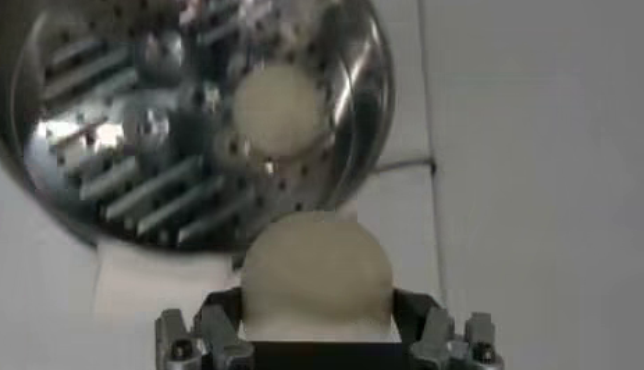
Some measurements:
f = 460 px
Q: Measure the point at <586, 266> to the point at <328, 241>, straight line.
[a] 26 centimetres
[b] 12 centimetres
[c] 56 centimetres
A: [c] 56 centimetres
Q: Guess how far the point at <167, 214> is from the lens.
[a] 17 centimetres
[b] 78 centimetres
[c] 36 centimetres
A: [c] 36 centimetres
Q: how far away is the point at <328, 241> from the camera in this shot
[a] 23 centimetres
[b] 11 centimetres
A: [a] 23 centimetres
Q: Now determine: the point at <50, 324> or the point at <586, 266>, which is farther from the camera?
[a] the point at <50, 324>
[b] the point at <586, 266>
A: [b] the point at <586, 266>
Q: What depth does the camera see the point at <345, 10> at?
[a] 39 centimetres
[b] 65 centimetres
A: [a] 39 centimetres
